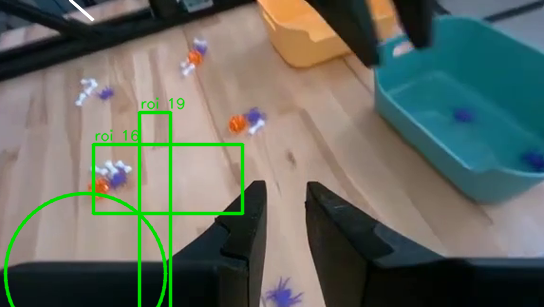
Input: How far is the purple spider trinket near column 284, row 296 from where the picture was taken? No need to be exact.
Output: around 281 millimeters
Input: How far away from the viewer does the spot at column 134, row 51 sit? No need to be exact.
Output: around 540 millimeters
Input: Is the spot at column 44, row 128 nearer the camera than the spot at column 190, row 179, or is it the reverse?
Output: the spot at column 190, row 179
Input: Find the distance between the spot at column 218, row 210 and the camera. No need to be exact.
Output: around 338 millimeters
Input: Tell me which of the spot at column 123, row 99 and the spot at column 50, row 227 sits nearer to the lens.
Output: the spot at column 50, row 227
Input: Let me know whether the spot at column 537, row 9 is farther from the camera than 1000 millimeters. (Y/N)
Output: Y
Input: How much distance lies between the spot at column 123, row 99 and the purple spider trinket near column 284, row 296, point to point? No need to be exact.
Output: around 369 millimeters
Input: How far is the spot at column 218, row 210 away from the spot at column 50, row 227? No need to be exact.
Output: around 198 millimeters
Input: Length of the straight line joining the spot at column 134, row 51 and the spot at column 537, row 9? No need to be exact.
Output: around 2302 millimeters
